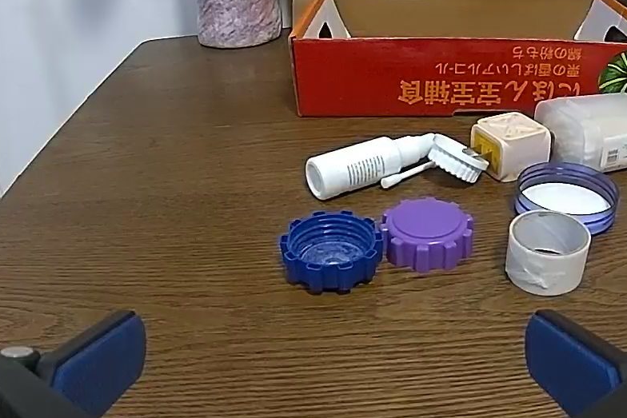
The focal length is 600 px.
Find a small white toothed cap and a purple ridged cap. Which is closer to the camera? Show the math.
Small white toothed cap: pixel (455, 161), depth: about 38.5 cm
Purple ridged cap: pixel (425, 235), depth: about 32.2 cm
Depths: 32.2 < 38.5
Answer: purple ridged cap
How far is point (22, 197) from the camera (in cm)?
42.1
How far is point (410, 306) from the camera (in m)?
0.297
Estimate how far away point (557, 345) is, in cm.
12.1
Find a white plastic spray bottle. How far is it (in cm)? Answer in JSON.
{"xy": [363, 165], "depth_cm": 39.0}
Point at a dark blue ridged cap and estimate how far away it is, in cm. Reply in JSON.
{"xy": [329, 252], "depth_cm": 31.7}
